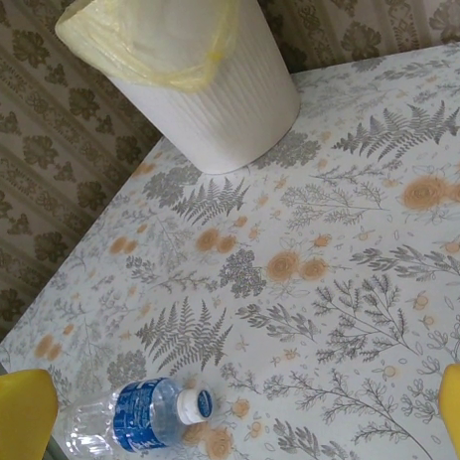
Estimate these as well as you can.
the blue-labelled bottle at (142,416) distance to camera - 353 mm
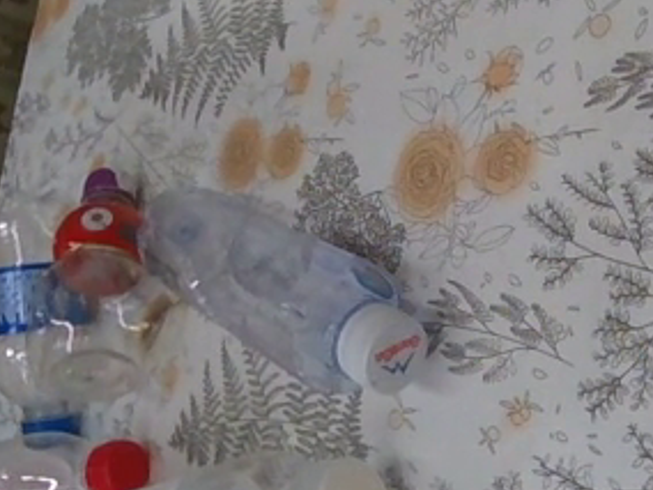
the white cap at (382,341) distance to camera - 336 mm
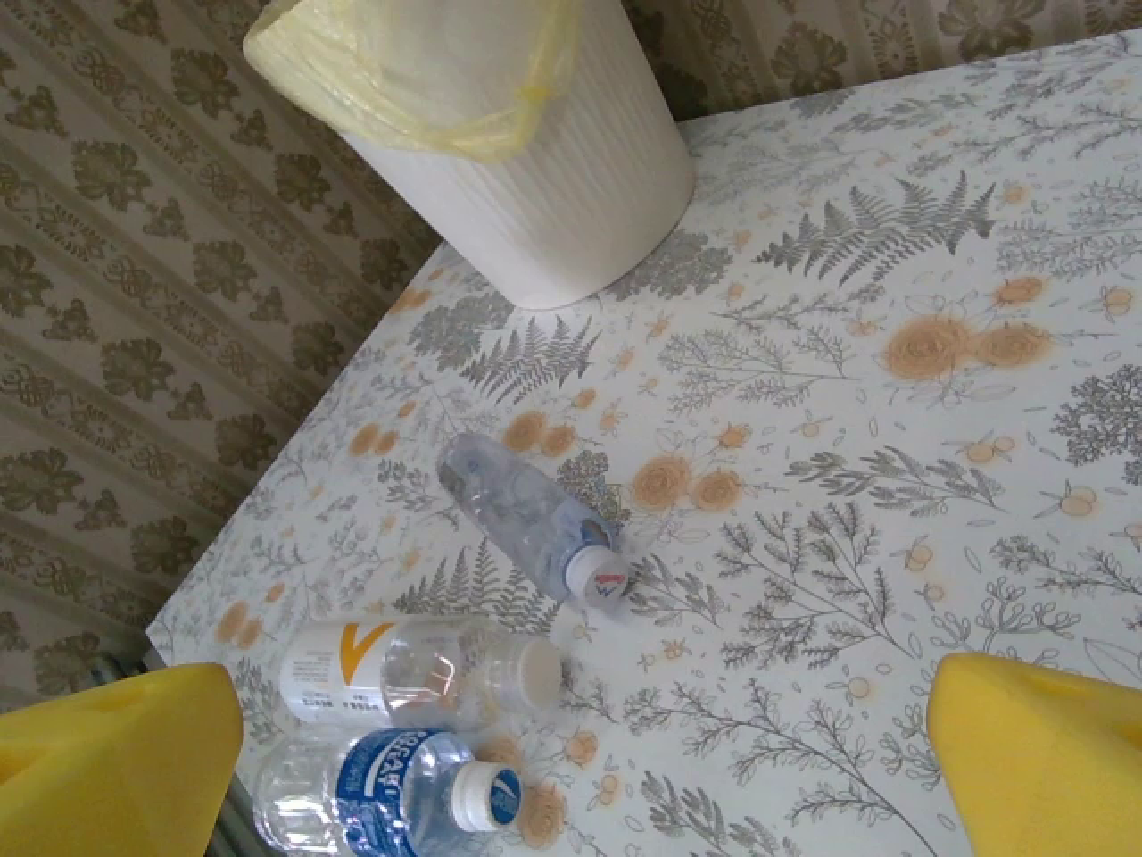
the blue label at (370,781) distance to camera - 345 mm
